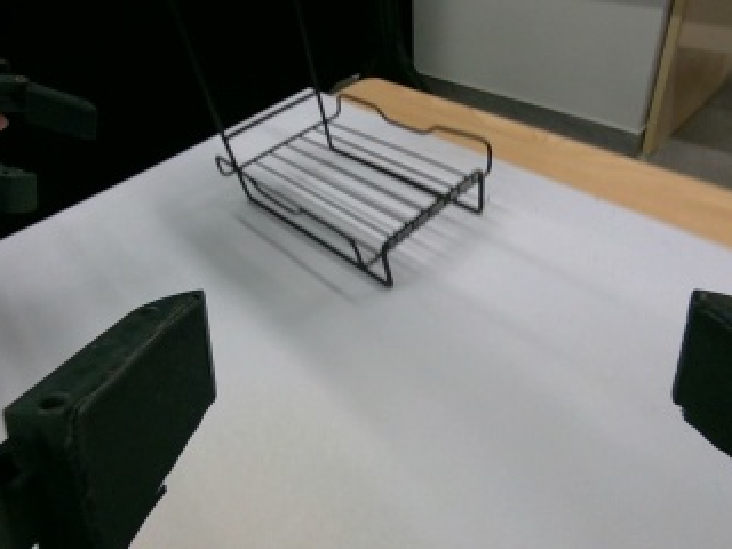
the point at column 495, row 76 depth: 160.6 centimetres
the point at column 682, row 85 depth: 132.5 centimetres
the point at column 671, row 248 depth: 34.1 centimetres
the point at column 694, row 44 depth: 115.4 centimetres
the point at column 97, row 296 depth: 41.6 centimetres
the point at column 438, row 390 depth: 29.5 centimetres
